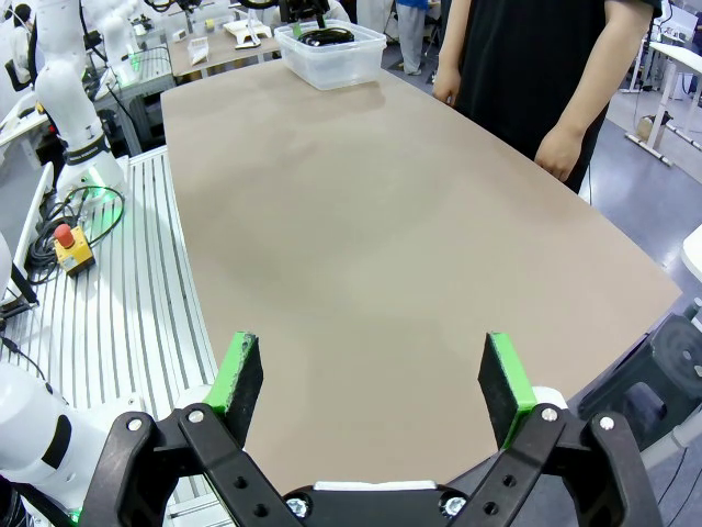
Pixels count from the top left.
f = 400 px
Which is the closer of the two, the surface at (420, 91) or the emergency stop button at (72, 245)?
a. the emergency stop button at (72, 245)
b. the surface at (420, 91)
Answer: a
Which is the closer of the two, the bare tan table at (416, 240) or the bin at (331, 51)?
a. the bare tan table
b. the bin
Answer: a
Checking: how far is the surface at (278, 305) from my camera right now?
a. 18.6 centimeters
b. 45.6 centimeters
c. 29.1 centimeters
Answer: b
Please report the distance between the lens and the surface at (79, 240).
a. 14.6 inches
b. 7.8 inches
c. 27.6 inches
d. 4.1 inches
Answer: c
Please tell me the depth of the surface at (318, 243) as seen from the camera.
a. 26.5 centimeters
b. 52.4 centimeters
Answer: b
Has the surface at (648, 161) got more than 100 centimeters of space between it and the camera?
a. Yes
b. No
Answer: a
